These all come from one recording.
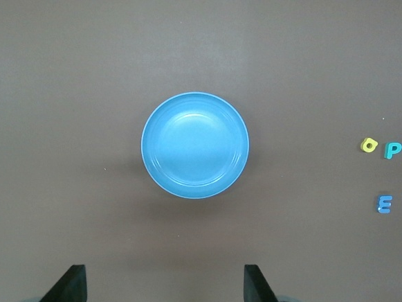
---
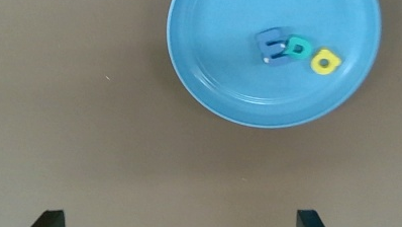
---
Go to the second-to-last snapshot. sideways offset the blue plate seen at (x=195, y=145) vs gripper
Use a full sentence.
Centering the tool tip on the blue plate seen at (x=195, y=145) calls for a sideways translation of 3 cm to the right.

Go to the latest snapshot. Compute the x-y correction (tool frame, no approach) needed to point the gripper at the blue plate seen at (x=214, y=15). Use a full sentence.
In the plane perpendicular to the gripper's axis, the tool must move to align with the blue plate seen at (x=214, y=15) by 2 cm to the right and 10 cm up.

